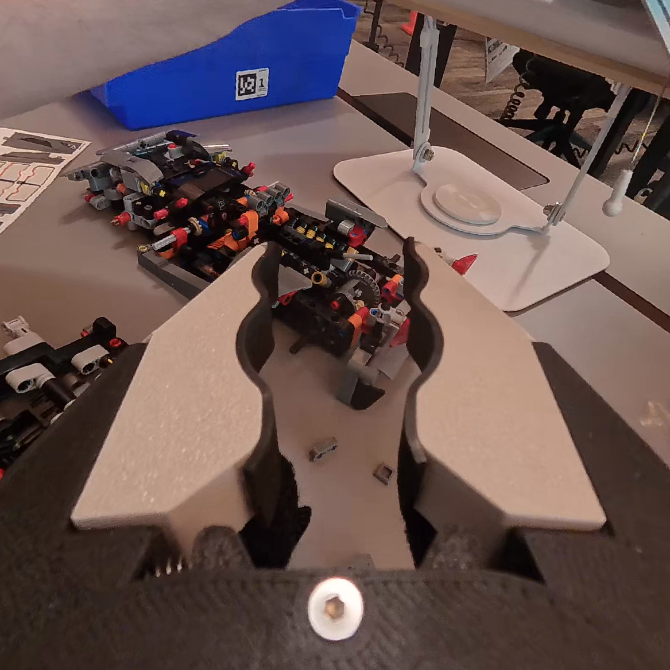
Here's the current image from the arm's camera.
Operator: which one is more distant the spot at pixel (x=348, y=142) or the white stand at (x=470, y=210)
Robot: the spot at pixel (x=348, y=142)
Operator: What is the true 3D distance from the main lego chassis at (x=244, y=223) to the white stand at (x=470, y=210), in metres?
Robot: 0.214 metres
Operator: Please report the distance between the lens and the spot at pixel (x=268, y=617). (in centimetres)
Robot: 5.2 centimetres
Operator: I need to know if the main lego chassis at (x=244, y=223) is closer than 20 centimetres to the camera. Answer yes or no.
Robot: no
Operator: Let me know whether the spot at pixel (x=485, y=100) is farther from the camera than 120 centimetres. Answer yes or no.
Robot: yes
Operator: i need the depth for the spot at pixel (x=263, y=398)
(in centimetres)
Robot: 8.2 centimetres
